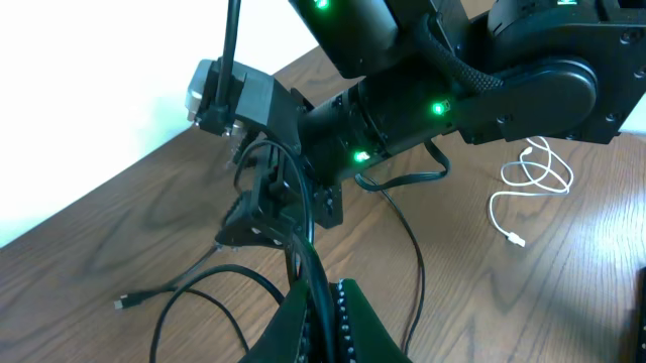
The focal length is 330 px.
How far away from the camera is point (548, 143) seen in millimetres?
678

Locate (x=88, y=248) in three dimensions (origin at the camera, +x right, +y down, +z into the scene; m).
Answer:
(-0.311, 0.088, 0.426)

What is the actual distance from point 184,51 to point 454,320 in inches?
21.00

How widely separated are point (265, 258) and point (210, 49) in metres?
0.331

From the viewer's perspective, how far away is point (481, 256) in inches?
19.70

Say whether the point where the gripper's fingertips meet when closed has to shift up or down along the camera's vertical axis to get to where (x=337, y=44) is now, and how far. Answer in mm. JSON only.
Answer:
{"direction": "up", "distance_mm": 103}

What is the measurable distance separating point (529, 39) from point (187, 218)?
0.449 meters

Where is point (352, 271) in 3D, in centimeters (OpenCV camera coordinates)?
(3.8, 12.6, 45.9)

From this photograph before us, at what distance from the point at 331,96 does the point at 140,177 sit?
379 millimetres

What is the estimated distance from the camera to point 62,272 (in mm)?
405

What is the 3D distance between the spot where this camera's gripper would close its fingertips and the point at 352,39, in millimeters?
124

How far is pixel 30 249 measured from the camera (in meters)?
0.415

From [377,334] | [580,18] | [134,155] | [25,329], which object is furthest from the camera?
[134,155]

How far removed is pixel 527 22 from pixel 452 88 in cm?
4.6

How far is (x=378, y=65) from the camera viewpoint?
171 millimetres

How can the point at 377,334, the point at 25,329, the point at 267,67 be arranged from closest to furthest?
1. the point at 377,334
2. the point at 25,329
3. the point at 267,67

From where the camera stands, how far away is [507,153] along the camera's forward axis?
2.105 ft

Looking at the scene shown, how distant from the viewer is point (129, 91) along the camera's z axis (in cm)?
43.5

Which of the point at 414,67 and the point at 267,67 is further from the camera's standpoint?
the point at 267,67

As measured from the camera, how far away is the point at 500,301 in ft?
1.518

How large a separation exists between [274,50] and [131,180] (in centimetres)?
35.3

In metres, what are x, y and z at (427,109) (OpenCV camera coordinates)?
(0.057, -0.040, 0.182)

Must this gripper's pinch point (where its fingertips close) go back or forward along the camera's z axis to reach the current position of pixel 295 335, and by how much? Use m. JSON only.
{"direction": "back", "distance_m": 0.033}

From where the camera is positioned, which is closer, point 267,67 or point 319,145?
point 319,145

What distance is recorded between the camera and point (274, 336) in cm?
6.2

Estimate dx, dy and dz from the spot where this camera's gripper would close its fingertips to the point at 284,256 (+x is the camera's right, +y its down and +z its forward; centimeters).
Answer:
(-5.6, 7.0, 36.2)

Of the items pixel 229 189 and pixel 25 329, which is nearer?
pixel 25 329
